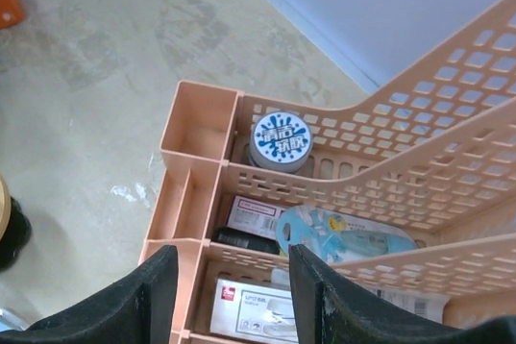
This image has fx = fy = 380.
In this image, how far are the gripper's fingertips from the organiser @ <431, 159> in meters?
roughly 0.209 m
